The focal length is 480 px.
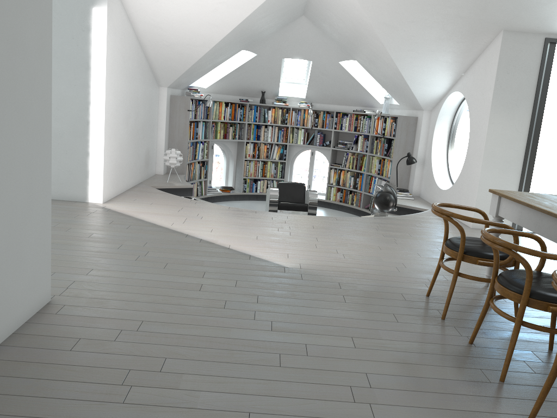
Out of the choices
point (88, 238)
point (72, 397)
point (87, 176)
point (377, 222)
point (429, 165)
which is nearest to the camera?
point (72, 397)

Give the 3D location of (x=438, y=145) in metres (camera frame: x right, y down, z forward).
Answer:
(2.65, -0.82, 7.98)

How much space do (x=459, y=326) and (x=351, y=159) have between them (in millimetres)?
6870

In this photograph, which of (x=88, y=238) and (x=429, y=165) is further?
(x=429, y=165)

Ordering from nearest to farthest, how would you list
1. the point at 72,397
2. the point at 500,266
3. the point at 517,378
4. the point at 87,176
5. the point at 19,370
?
the point at 72,397
the point at 19,370
the point at 517,378
the point at 500,266
the point at 87,176

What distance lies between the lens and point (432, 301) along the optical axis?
3.53m

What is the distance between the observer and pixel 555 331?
7.95 ft

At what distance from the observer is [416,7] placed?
5495mm

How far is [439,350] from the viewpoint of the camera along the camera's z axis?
278 centimetres

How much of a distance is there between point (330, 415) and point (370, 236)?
3.34m

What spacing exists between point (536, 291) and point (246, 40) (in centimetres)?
618

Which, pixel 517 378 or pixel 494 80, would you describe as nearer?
pixel 517 378

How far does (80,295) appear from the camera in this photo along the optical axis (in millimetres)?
3095

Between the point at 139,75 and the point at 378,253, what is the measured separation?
428 centimetres

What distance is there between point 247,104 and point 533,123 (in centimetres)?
553

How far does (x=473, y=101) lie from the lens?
6.47 meters

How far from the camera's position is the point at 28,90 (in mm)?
2501

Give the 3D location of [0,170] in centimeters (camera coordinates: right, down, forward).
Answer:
(-133, -11, 231)

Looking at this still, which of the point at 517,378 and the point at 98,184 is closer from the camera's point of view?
the point at 517,378

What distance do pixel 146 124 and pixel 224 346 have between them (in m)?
5.44

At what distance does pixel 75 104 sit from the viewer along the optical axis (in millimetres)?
5535

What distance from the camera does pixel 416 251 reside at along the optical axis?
485 centimetres

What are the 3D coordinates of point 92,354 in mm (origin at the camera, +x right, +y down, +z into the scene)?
(-934, 800, 2418)
